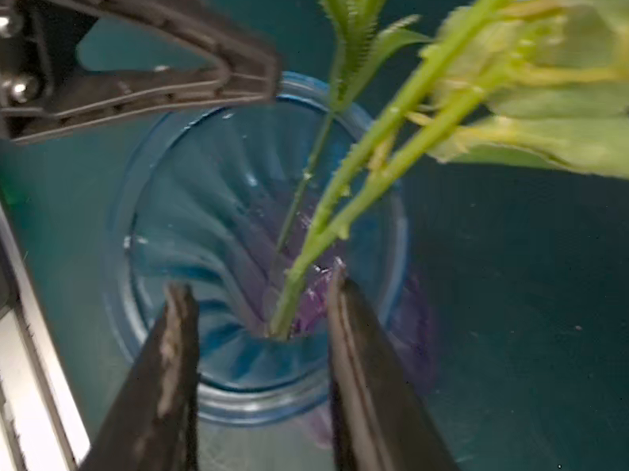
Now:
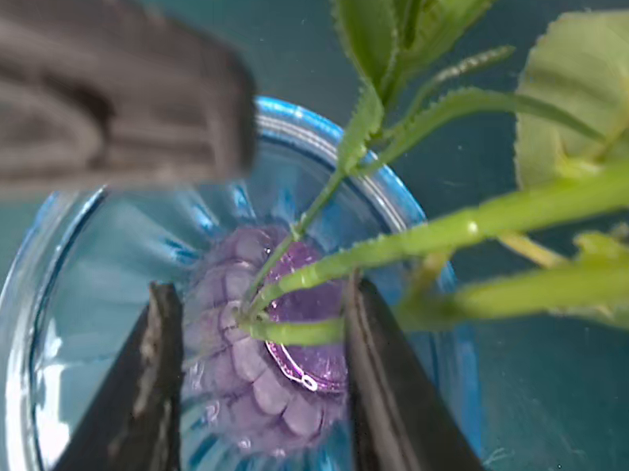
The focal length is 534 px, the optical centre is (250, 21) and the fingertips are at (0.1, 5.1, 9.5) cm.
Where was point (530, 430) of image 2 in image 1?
out of view
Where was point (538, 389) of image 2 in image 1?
[546, 430]
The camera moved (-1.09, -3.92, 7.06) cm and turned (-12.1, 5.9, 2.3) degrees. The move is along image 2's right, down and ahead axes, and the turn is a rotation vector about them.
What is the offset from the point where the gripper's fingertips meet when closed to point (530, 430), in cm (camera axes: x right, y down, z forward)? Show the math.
Same point in image 1: out of view, so can't triangulate
Depth by eye ≈ 26.3 cm
Right of the camera ≈ 13.8 cm
Down from the camera ≈ 18.9 cm
From the fingertips = (right, down, depth) - fingertips = (13.8, 18.9, 26.3) - (0.1, 5.1, 9.5) = (13.7, 13.8, 16.8) cm
Between the fingers? no
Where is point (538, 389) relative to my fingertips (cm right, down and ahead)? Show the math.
Same point in image 1: (546, 430)
Lens distortion: small
Without the rotation = (546, 430) rotated by (12.1, -5.9, -2.3) degrees = (460, 252)
Shift in y = 252 - 389 = -137 px
Pixels from centre = 252 - 21 = 231 px
Depth = (focal length × move down - pixels from centre × move ahead) / shift = (534 × (-3.92) - 231 × 7.06) / (-137) = (-2093.28 - 1630.86) / (-137) = -3724.14 / (-137) = 27.2 cm
Right of the camera ≈ 14.7 cm
Down from the camera ≈ 17.6 cm
From the fingertips = (right, down, depth) - fingertips = (14.7, 17.6, 27.2) - (0.1, 5.1, 9.5) = (14.6, 12.5, 17.7) cm
Between the fingers? no
